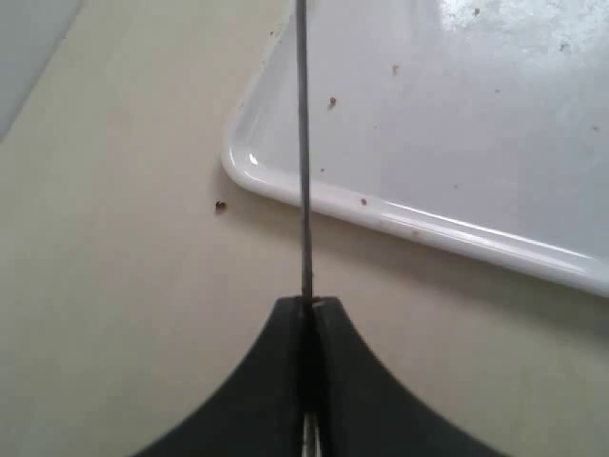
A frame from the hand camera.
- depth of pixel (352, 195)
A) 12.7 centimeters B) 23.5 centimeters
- B
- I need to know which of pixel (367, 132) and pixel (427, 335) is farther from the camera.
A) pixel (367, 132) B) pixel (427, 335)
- A
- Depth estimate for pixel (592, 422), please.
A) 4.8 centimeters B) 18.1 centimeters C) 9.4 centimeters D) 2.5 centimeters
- B
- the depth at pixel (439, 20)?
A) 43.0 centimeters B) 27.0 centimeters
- B
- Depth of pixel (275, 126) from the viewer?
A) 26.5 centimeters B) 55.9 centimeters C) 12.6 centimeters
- A
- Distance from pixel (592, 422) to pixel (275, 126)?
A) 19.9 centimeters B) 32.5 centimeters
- A
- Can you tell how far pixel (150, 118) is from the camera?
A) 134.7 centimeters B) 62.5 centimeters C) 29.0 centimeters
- C
